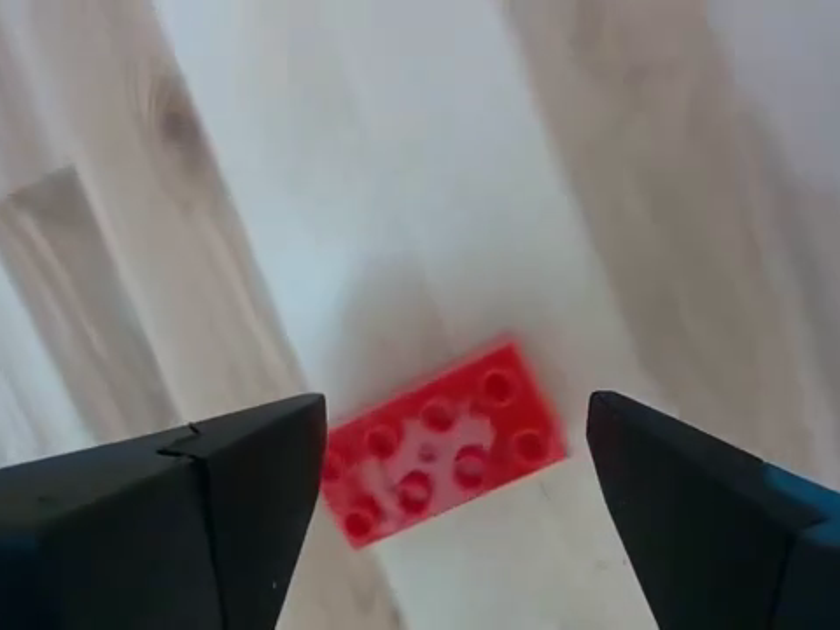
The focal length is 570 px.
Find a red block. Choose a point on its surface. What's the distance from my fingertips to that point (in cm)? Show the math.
Where the fingertips would meet: pixel (457, 419), depth ≈ 11.0 cm
Red block: pixel (462, 434), depth ≈ 14.1 cm
Forward = object depth - fingertip depth = 14.1 - 11.0 = 3.1 cm
Right of the fingertips ≈ 0.4 cm
Down from the fingertips ≈ 0.9 cm
Straight-line distance = √(forward² + right² + down²) = √(3.1² + 0.4² + 0.9²) = 3.3 cm
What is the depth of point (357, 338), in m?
0.161
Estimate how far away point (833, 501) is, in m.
0.064
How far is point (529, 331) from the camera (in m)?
0.152
